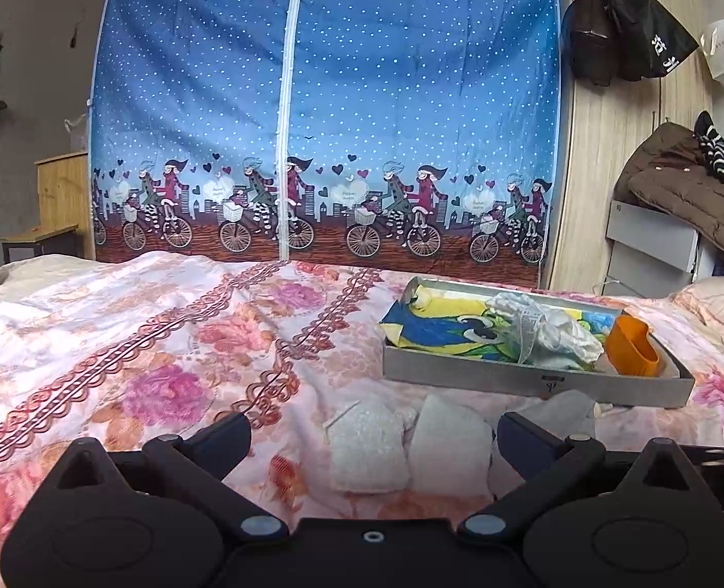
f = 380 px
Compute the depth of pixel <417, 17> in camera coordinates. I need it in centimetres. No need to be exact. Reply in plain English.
Roughly 90 cm.

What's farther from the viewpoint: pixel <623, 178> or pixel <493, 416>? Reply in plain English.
pixel <623, 178>

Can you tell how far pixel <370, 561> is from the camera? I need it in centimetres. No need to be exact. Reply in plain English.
Close to 5 cm.

